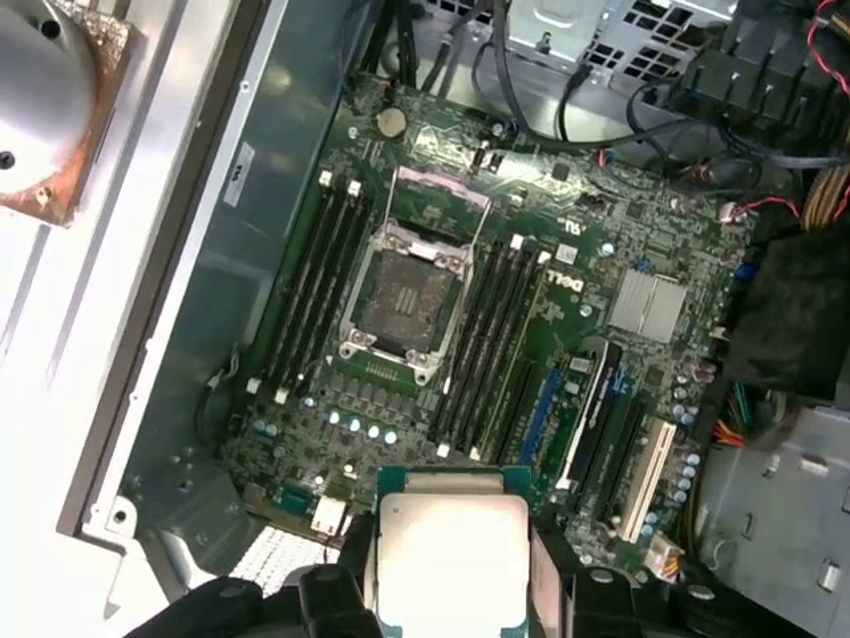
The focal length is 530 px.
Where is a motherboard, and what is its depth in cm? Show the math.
Position in the image: (482, 305)
Opposite edges: (275, 283), (692, 424)
Span in pixels = √((692 - 275)² + (424 - 283)²) = 440 px
Physical span ≈ 30.6 cm
Depth = focal length · physical span / span in pixels = 530 · 30.6 / 440 = 36.9 cm
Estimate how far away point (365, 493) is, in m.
0.368
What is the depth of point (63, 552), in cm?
21.6
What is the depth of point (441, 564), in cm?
14.8
